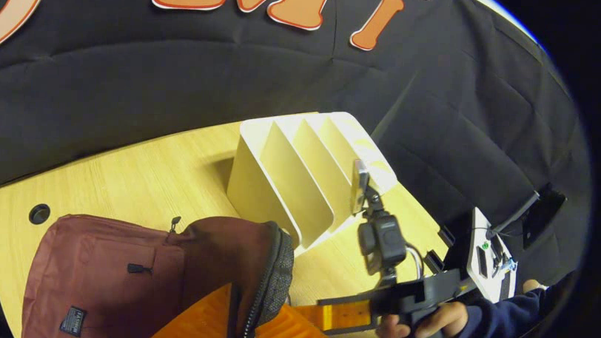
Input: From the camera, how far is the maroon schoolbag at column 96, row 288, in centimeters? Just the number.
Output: 18.9
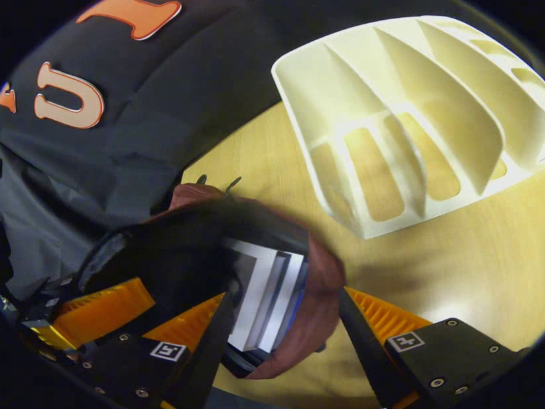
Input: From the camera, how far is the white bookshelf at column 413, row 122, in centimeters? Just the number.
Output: 25.0
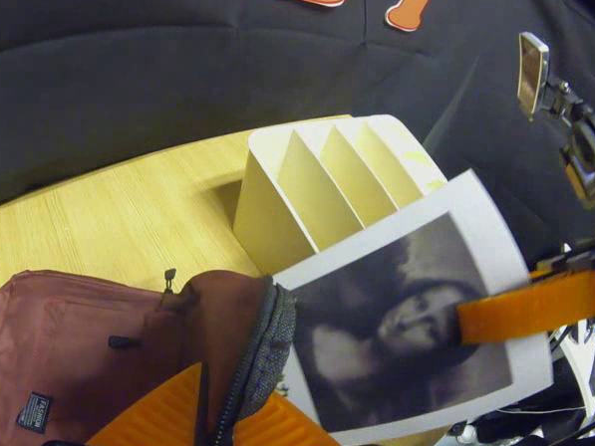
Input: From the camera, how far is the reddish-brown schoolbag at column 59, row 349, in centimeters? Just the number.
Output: 23.8
